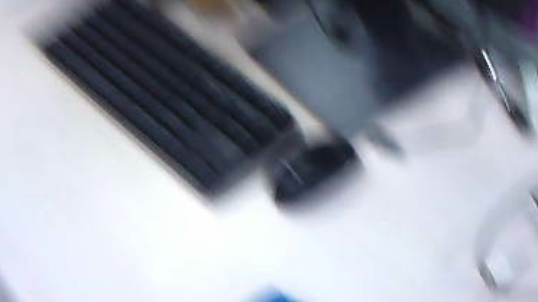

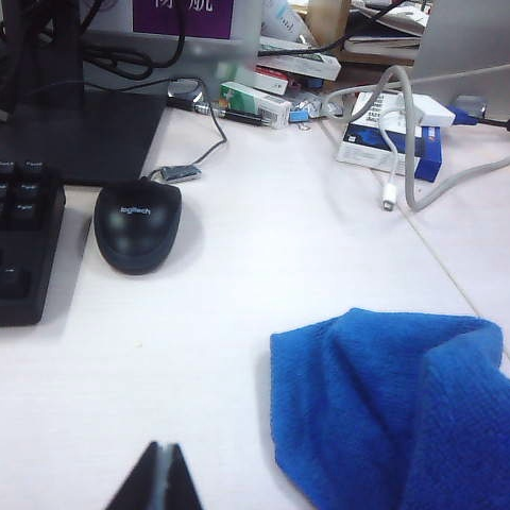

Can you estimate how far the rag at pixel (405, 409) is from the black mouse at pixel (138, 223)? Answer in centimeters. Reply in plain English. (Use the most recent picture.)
approx 19.3 cm

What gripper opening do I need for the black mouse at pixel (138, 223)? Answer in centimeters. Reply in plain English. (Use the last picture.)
The black mouse at pixel (138, 223): about 5.7 cm.

